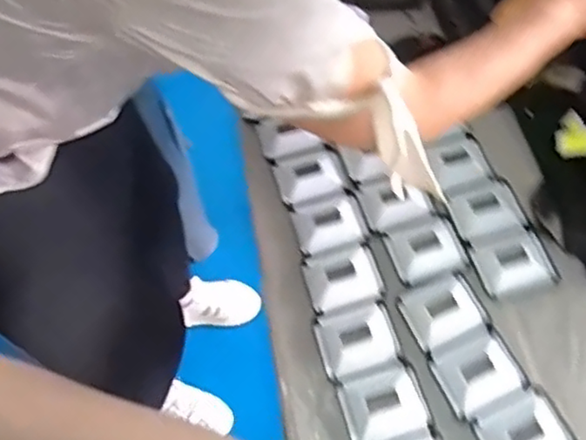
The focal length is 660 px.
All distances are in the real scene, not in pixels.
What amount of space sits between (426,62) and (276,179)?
0.27m

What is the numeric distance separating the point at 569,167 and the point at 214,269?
1.00m

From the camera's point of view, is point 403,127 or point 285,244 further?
point 285,244

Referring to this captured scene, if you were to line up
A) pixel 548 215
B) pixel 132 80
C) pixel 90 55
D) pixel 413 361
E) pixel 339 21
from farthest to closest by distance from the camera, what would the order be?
pixel 548 215 → pixel 413 361 → pixel 132 80 → pixel 90 55 → pixel 339 21

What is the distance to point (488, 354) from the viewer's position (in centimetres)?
64.7

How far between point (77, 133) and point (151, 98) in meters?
0.69

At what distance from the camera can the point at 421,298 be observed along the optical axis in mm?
691

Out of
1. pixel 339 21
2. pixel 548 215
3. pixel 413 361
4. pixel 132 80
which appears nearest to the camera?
pixel 339 21

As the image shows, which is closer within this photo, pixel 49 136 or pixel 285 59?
pixel 285 59

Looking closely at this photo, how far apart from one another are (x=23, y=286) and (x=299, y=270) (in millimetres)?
358

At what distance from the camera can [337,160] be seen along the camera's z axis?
0.79 meters

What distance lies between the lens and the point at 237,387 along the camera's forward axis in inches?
59.31

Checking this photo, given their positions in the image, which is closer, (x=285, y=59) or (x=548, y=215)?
(x=285, y=59)

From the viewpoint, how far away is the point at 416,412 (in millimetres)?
630

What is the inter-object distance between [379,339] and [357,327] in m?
0.03

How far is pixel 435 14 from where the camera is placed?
902mm

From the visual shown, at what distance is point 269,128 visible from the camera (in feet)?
2.68

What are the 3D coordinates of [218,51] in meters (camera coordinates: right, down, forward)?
(-0.052, -0.119, 0.460)

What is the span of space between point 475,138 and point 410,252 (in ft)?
0.60

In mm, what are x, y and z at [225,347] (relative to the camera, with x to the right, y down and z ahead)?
(-150, 286, 1510)

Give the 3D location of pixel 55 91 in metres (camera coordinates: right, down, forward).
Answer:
(-0.196, -0.106, 0.540)

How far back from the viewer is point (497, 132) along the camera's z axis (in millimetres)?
794

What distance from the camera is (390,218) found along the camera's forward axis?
73.9 cm
